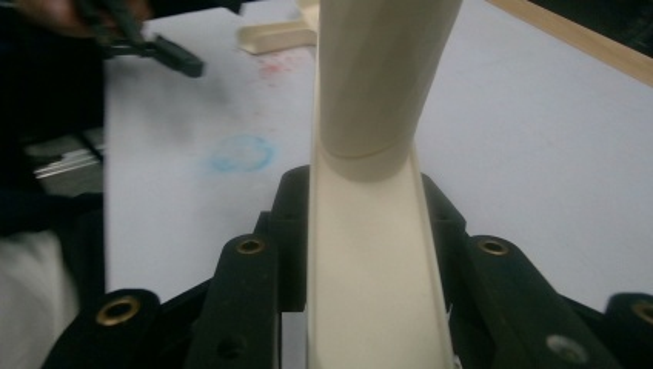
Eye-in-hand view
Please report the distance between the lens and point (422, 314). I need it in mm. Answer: About 68 millimeters.
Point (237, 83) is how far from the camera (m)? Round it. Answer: About 0.34 meters.
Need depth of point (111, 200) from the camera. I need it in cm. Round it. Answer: About 25 centimeters.
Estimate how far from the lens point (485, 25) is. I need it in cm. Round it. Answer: About 42 centimeters.
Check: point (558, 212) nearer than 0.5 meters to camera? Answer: Yes.
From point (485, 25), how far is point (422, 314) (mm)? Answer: About 454 millimeters.
